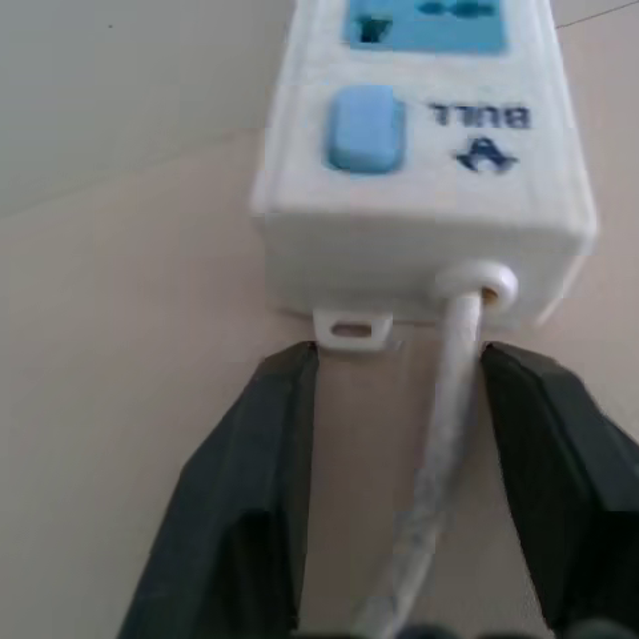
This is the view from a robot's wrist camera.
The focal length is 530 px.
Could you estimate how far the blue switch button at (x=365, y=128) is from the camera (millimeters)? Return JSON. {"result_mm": 86}
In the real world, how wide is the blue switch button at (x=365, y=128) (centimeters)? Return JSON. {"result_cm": 1.3}
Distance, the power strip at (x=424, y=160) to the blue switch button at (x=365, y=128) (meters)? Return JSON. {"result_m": 0.011}
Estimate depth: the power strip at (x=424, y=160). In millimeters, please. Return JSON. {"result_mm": 85}
